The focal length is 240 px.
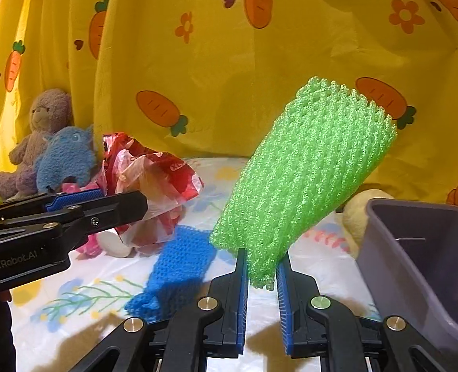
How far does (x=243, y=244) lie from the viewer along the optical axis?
0.112m

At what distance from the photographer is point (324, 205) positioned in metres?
0.104

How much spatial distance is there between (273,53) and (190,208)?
0.336 metres

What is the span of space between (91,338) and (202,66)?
1.732 ft

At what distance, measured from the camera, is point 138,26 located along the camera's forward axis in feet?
1.648

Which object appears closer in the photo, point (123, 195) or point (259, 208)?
point (259, 208)

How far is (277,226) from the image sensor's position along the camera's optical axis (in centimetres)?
10.2

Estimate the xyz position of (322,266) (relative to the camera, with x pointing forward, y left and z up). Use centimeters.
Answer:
(28.2, -11.7, -10.2)

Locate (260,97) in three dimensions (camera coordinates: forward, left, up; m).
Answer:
(0.460, -0.058, 0.176)

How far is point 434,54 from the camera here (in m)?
0.349

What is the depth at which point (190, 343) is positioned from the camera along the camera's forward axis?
0.195ft

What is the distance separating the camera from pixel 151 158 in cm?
15.7

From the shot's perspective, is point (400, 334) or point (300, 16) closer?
point (400, 334)

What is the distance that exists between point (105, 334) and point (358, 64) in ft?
2.155

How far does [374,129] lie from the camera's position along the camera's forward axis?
11.1 centimetres

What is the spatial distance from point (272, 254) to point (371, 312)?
7.80 inches
